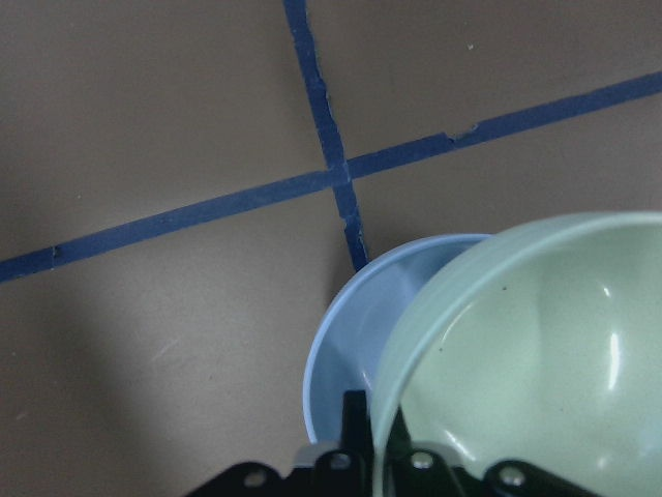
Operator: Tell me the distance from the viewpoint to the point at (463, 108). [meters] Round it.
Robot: 0.23m
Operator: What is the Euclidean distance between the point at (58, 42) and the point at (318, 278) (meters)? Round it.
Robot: 0.15m
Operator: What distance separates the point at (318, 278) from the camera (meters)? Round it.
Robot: 0.24m
